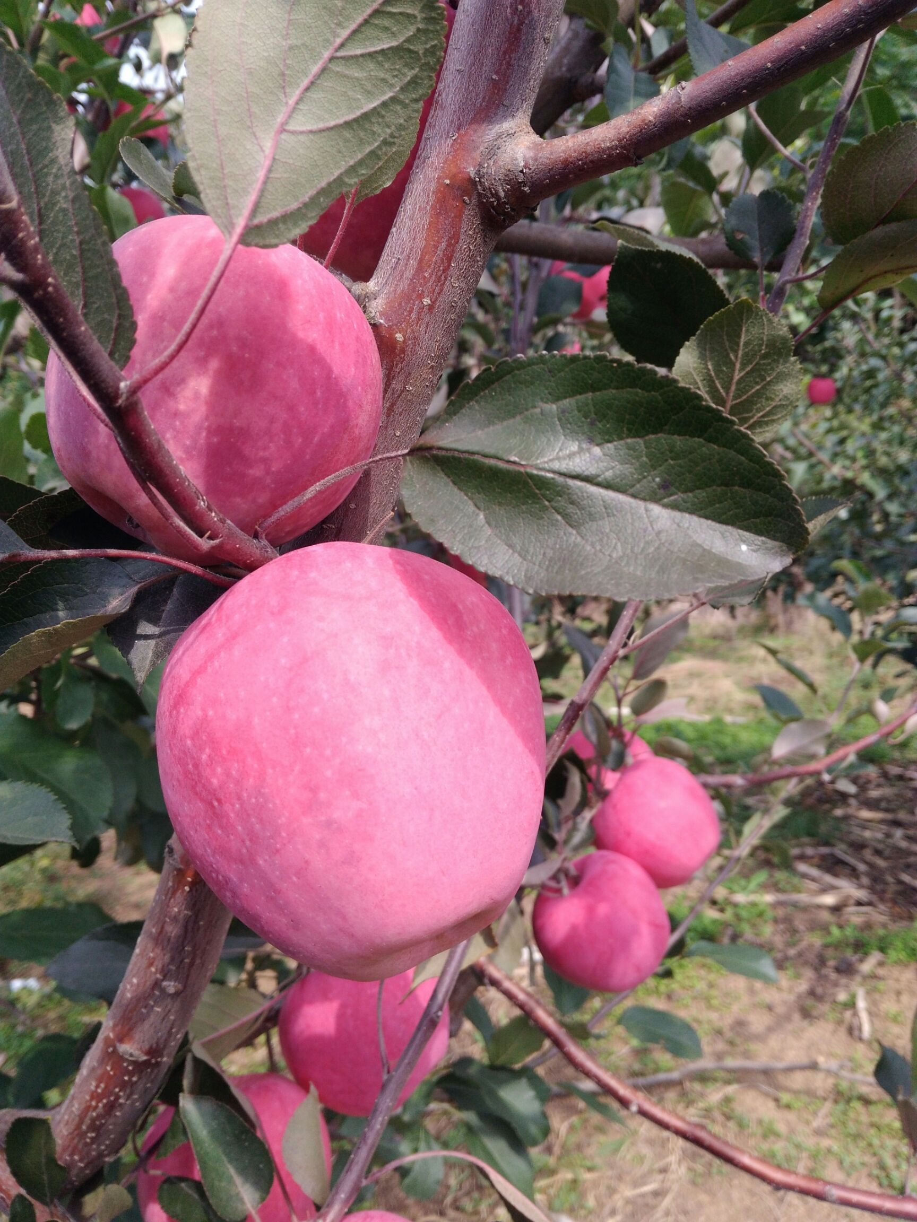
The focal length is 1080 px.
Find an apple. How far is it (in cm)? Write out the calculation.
Pixel: (357, 757)
Edge pixels: (318, 547), (396, 971)
Span in the image = sqrt((396 - 318)^2 + (971 - 547)^2) = 431 px
Physical span ≈ 8.9 cm
Distance from the camera = focal length * physical span / span in the image = 1080 * 8.9 / 431 = 22.3 cm
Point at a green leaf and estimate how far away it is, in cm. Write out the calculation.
Pixel: (600, 483)
Edge pixels: (413, 453), (802, 523)
Span in the image = sqrt((802 - 413)^2 + (523 - 453)^2) = 395 px
Physical span ≈ 7.8 cm
Distance from the camera = focal length * physical span / span in the image = 1080 * 7.8 / 395 = 21.3 cm
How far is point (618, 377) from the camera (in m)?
0.212
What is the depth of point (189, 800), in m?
0.229
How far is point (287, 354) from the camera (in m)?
0.227
